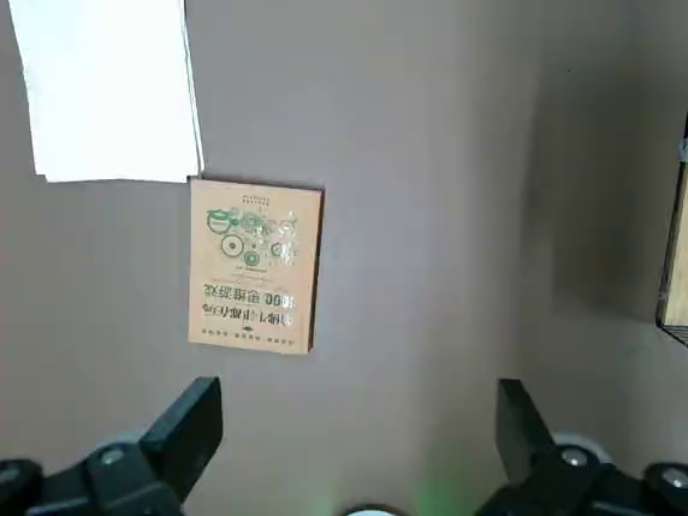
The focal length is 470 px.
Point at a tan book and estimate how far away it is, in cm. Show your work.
Pixel: (253, 232)
Edges: (245, 348), (257, 186)
Size in pixels = √((257 - 245)² + (348 - 186)²) = 162 px
Physical size ≈ 23.0 cm
Distance from the camera = focal length × physical size / size in pixels = 470 × 23.0 / 162 = 66.7 cm
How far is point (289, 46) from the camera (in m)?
0.59
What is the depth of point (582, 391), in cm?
67.0
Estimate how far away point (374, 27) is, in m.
0.58
